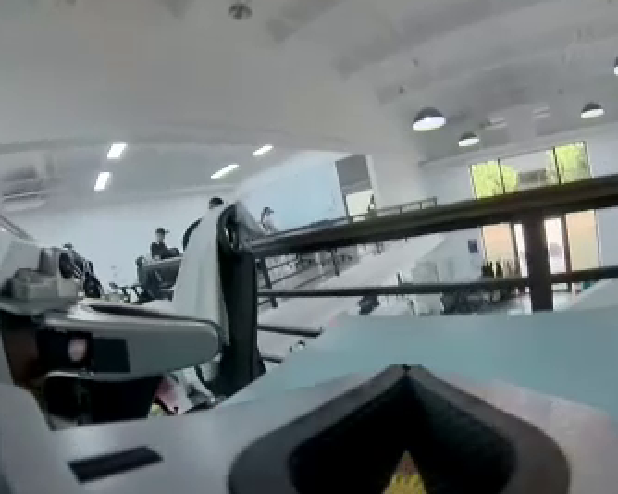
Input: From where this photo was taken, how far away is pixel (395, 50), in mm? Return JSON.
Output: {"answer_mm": 3755}
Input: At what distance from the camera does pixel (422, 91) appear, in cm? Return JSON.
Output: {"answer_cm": 481.4}
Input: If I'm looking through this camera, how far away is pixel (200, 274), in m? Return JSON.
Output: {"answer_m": 0.908}
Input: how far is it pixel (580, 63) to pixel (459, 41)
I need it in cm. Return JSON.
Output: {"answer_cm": 263.0}
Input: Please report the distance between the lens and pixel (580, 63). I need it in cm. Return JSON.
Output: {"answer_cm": 286.9}
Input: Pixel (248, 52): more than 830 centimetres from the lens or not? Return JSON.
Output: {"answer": false}
